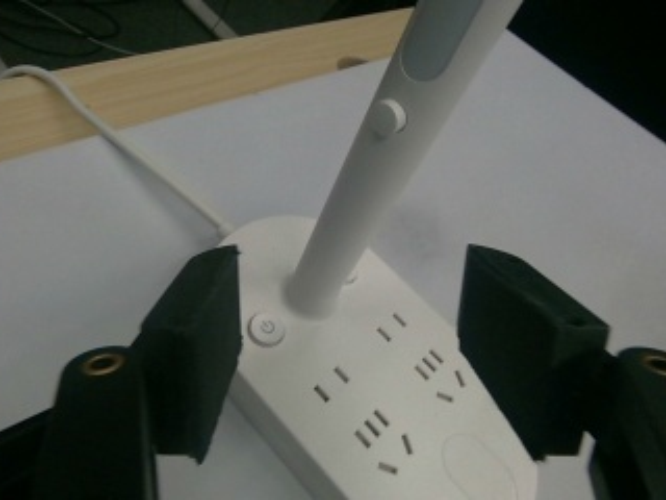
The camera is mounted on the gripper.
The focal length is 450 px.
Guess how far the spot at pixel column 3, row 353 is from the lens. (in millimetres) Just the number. 185
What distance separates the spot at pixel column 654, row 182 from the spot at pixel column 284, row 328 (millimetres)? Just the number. 432
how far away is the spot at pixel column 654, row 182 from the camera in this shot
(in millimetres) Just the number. 453
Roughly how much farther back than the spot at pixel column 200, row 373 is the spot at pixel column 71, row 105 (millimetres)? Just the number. 218
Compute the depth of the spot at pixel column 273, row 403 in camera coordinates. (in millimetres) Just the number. 180
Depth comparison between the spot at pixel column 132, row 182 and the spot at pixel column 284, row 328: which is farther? spot at pixel column 132, row 182
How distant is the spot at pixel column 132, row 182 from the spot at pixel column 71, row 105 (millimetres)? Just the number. 86
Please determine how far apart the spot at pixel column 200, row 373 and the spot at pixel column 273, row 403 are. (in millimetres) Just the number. 116
